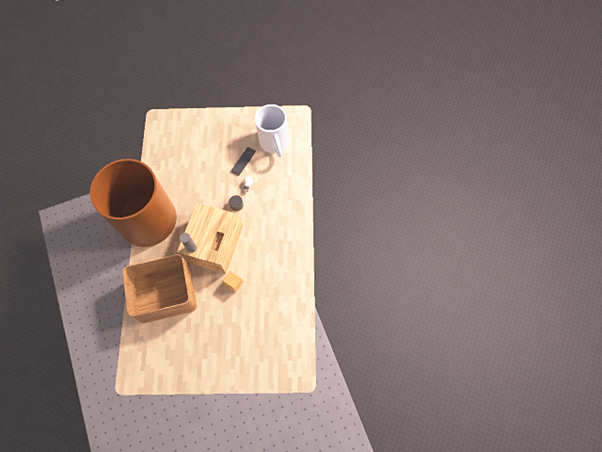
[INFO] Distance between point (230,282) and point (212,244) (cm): 8.8
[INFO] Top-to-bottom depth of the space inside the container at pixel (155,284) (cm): 7.0
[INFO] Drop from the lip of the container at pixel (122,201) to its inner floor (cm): 15.5
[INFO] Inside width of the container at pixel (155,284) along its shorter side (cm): 10.3
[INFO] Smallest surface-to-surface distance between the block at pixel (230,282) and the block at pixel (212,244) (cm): 1.4
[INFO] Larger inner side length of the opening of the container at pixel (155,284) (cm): 12.1
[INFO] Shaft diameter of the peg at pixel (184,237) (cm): 2.1
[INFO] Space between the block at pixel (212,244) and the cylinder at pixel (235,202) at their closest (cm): 2.7
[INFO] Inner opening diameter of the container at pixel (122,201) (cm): 12.5
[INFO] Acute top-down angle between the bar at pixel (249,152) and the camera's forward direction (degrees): 35
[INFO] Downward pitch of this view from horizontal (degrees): 68
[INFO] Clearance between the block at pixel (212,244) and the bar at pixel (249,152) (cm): 11.5
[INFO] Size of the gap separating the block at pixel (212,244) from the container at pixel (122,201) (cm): 5.0
